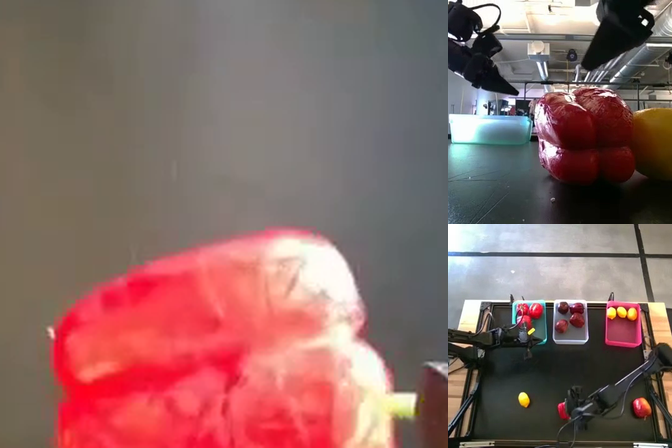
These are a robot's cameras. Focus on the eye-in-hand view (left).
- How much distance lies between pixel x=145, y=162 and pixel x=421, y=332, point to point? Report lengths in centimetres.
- Around 9.6 cm
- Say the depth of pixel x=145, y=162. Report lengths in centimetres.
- Around 21.9 cm
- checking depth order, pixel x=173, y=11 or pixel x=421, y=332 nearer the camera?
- Pixel x=421, y=332
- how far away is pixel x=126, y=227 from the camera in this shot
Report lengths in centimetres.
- Around 21.1 cm
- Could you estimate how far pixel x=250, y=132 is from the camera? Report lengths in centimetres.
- Around 22.6 cm
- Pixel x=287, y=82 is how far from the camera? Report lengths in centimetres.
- Around 23.3 cm
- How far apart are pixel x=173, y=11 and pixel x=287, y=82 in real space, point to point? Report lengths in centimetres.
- Around 4.6 cm
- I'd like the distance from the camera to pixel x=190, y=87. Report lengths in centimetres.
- Around 23.1 cm
